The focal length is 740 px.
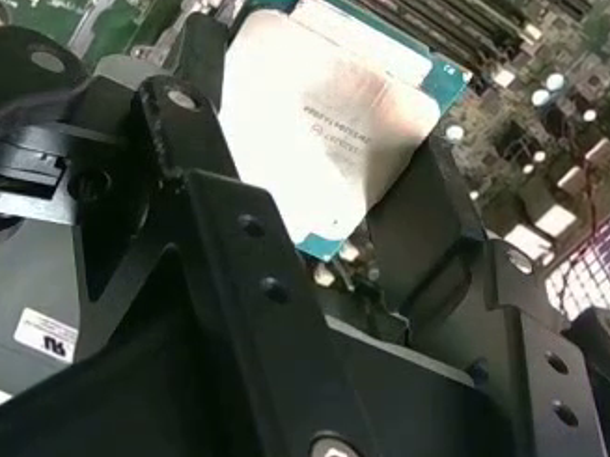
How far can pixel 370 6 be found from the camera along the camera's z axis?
1.024 feet

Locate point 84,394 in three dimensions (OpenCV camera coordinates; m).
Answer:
(-0.020, 0.015, 0.068)

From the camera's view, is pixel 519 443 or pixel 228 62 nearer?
pixel 519 443

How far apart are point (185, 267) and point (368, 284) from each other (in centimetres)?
33.0

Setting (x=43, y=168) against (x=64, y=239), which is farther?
(x=64, y=239)

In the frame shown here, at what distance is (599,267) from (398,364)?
0.887ft

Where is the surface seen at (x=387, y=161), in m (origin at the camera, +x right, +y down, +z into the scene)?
(0.016, -0.013, 0.147)

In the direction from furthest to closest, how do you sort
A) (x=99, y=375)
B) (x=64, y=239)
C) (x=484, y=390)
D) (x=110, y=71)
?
(x=64, y=239)
(x=110, y=71)
(x=484, y=390)
(x=99, y=375)

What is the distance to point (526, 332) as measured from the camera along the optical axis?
100mm

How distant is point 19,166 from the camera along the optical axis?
99mm

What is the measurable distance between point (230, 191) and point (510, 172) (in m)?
0.298

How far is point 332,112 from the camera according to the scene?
0.459 feet

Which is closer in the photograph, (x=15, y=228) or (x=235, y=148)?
(x=15, y=228)

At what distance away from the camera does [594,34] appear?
1.066 ft

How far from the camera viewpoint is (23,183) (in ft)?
0.329

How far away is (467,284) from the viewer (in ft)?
0.400

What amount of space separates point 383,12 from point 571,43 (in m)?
0.086

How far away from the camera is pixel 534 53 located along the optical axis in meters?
0.329

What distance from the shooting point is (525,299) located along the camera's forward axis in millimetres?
113

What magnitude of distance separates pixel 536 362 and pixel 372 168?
0.203 feet

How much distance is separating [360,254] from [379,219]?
24.3 centimetres

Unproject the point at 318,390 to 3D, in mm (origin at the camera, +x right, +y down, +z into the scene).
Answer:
(1, 15, 70)

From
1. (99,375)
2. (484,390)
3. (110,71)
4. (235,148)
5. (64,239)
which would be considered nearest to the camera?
(99,375)
